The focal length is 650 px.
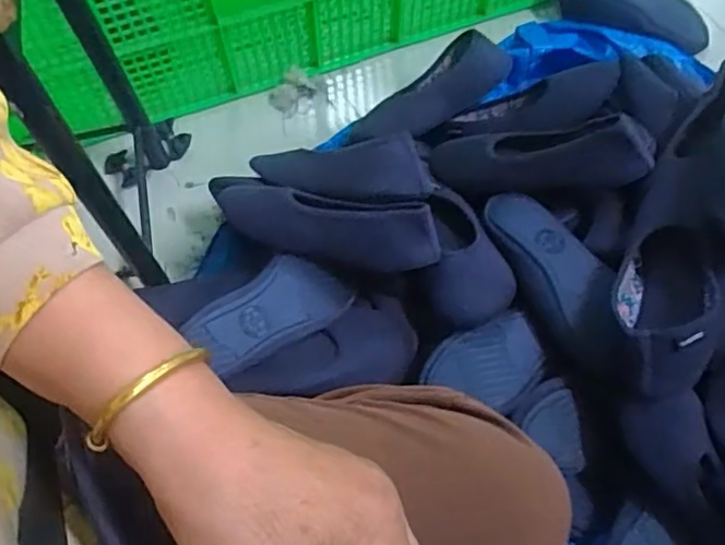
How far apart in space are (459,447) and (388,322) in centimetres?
43.9

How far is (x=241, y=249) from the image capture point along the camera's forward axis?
830 mm

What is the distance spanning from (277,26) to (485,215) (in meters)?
0.458

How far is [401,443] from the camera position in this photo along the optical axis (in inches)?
14.07

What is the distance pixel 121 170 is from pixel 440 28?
1.932 feet

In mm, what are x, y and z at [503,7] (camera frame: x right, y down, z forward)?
(247, -464, 1152)

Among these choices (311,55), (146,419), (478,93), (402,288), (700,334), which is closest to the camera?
(146,419)

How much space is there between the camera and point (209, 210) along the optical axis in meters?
0.971

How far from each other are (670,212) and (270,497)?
613mm

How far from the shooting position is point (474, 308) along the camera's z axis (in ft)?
2.403

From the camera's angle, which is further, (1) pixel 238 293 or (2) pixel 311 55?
(2) pixel 311 55

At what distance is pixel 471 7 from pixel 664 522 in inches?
33.21

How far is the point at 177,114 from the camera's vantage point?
1.062 m

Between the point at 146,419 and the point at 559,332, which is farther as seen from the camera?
the point at 559,332

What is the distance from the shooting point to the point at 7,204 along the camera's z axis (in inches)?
8.98

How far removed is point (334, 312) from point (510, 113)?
40.7 centimetres

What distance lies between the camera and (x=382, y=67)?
1.125m

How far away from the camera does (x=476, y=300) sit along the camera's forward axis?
28.85 inches

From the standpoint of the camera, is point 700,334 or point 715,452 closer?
point 700,334

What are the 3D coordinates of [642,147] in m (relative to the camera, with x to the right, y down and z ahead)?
(0.321, -0.143, 0.758)

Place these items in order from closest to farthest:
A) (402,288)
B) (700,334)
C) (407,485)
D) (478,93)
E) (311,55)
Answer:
1. (407,485)
2. (700,334)
3. (402,288)
4. (478,93)
5. (311,55)

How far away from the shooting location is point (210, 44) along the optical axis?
964 mm

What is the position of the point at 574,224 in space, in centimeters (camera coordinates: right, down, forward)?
(25.6, -5.8, 79.3)
